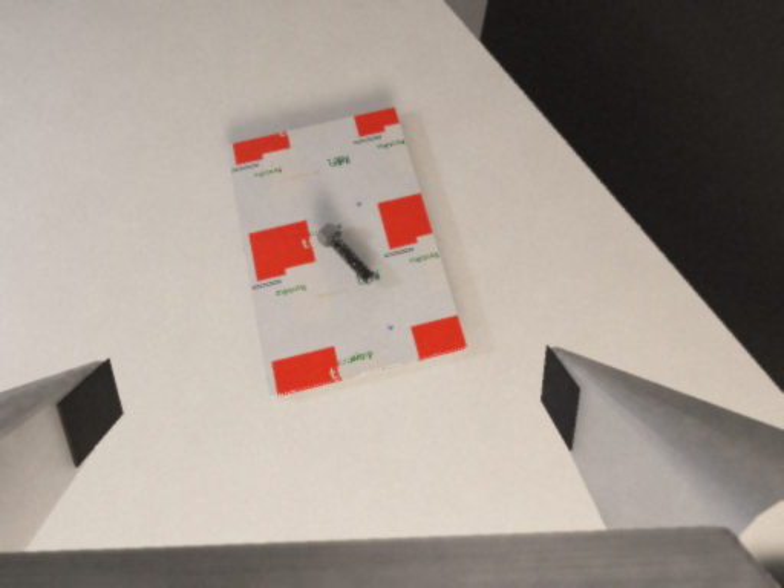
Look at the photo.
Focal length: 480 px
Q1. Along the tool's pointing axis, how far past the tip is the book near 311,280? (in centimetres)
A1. 23.9 cm.

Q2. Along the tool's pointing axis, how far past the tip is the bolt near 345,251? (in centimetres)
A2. 24.0 cm.

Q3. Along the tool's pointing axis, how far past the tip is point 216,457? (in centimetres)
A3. 17.6 cm.

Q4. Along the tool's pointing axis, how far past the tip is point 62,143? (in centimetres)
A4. 33.6 cm.

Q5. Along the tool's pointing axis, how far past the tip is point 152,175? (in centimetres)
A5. 31.3 cm.

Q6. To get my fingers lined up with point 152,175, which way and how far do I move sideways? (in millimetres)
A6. Left: 176 mm.

